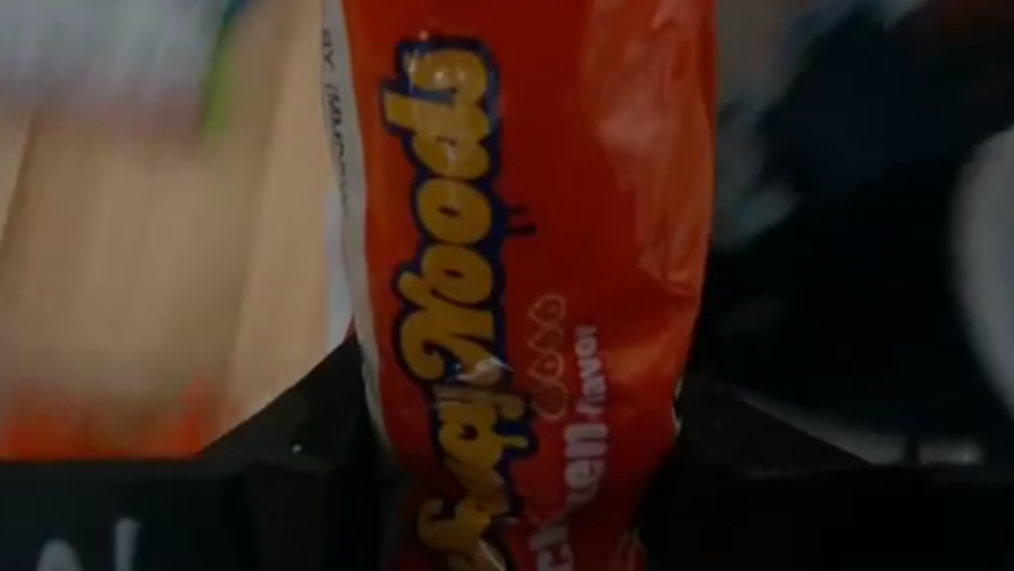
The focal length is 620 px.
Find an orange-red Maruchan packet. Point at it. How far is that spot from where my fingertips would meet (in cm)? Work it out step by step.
Where the fingertips would meet: at (490, 344), depth ≈ 11.0 cm
Orange-red Maruchan packet: at (519, 2), depth ≈ 5.4 cm
Forward = object depth − fingertip depth = 5.4 − 11.0 = -5.6 cm
Right of the fingertips ≈ -0.3 cm
Down from the fingertips ≈ -4.0 cm
Total distance = √(forward² + right² + down²) = √((-5.6)² + (-0.3)² + (-4.0)²) = 6.9 cm
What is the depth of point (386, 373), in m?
0.07
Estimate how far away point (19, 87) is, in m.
0.35
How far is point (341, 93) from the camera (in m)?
0.06
